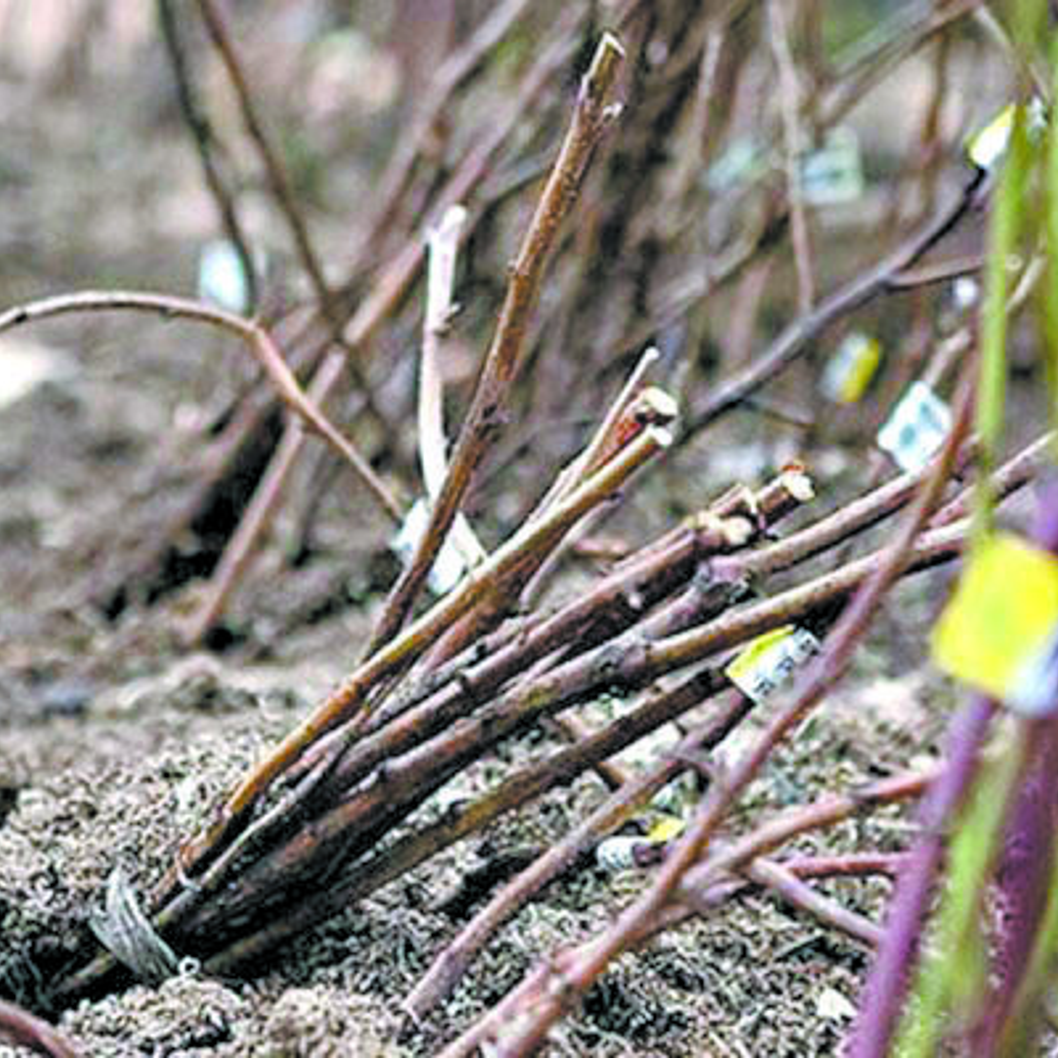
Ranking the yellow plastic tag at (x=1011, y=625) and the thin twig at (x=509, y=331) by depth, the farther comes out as the thin twig.
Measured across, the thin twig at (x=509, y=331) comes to 8 millimetres.
